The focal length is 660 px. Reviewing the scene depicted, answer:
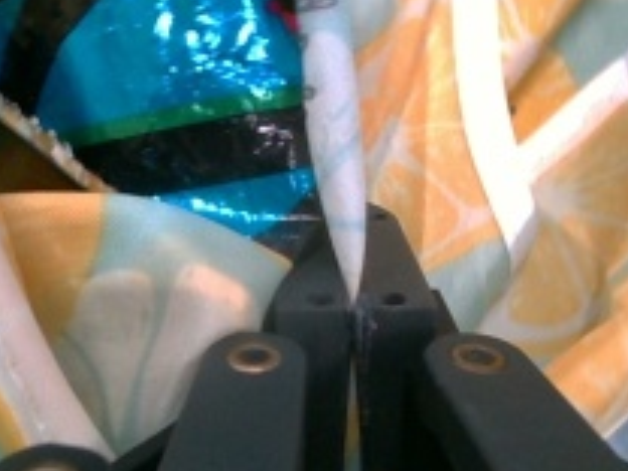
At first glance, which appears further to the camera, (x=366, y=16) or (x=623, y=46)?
(x=623, y=46)

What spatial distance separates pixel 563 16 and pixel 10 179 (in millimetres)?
120

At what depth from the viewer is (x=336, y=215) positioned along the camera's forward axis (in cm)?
9.4

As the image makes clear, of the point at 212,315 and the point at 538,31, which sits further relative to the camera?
the point at 538,31

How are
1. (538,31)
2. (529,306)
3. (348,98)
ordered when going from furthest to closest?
(538,31), (529,306), (348,98)

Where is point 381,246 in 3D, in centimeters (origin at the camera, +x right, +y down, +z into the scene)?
(1.0, 0.1, 9.5)

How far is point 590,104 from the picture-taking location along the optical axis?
0.139 metres

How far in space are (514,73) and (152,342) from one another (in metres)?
0.097

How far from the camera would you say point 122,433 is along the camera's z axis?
3.30 inches

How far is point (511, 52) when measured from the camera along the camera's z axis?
0.141 metres

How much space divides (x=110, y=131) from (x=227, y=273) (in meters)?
0.031

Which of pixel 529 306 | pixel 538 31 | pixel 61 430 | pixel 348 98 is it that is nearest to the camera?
pixel 61 430

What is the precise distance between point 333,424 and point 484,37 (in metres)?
0.088

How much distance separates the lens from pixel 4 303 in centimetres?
7.4

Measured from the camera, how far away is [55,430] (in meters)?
0.074

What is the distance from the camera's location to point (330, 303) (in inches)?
3.31

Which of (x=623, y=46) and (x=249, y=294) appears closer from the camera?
(x=249, y=294)

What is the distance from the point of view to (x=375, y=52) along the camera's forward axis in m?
0.123

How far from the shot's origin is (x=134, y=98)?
0.320ft

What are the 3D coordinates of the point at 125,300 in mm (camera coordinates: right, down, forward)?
(-25, 9, 86)

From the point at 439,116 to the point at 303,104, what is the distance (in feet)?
0.128

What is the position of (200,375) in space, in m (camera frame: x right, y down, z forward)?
(-0.012, 0.015, 0.068)

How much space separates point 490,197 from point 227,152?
0.172 feet
